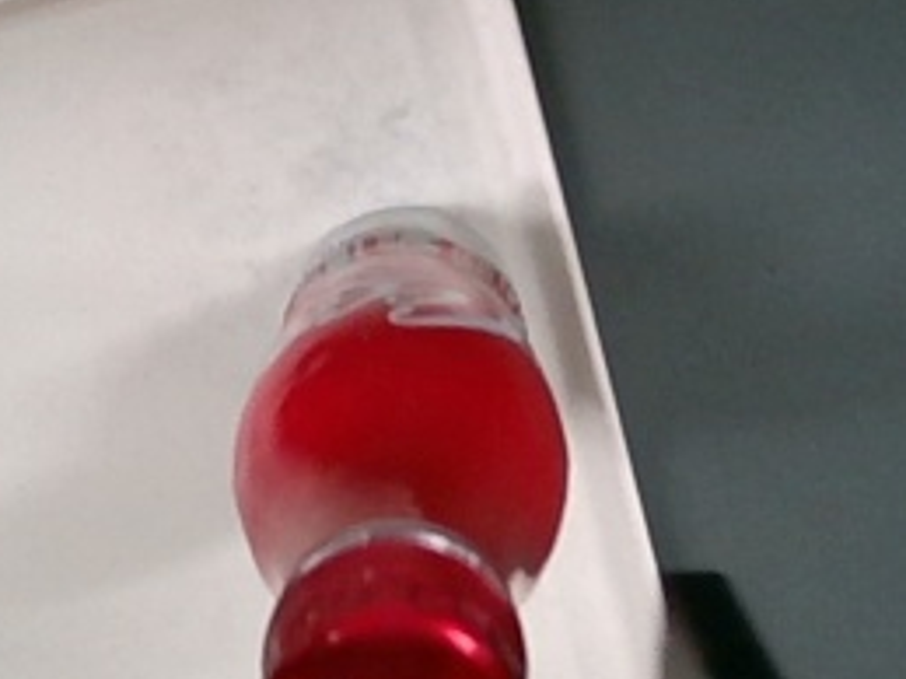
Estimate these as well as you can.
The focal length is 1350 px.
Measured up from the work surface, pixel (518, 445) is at 0.122 m.
